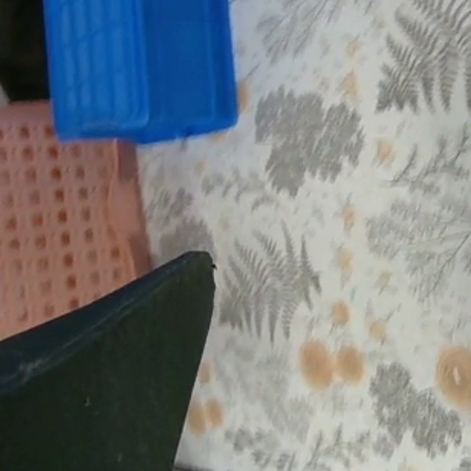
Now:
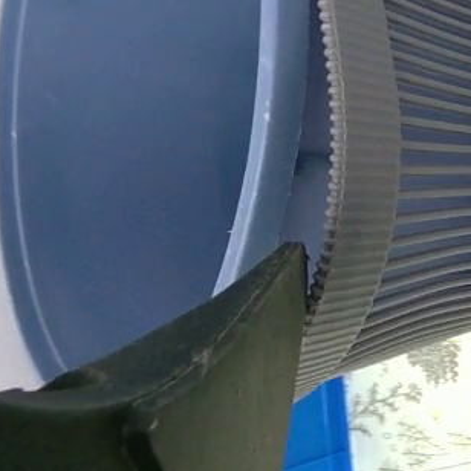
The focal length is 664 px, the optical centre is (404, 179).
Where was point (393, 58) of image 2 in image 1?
out of view
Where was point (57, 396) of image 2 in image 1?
on the gripper
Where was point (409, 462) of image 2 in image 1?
[283, 4]
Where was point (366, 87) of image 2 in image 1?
out of view
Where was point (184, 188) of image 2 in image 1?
out of view
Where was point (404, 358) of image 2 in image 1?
out of view
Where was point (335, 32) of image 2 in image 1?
out of view
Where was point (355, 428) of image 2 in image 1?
out of view
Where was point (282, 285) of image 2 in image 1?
on the gripper
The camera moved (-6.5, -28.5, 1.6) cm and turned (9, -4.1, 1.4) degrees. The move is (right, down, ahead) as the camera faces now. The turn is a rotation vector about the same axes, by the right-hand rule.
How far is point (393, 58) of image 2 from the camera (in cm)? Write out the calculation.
In image 1: out of view, so can't triangulate
Depth ~ 15.6 cm
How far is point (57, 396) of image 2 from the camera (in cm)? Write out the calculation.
In image 1: it moves with the camera, so can't triangulate
Depth ~ 6.6 cm
